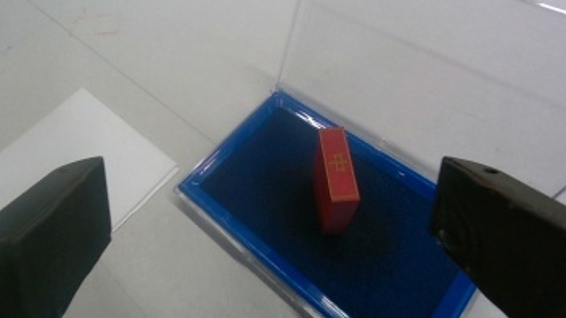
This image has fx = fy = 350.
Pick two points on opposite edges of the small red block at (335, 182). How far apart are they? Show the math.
Physical span ~ 4.7 cm
Endpoints: (328, 127), (343, 232)
Apparent span = sqrt((343 - 328)**2 + (232 - 127)**2) = 106 px
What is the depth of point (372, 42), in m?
0.24
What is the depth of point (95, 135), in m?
0.23
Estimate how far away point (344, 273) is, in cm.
15.2
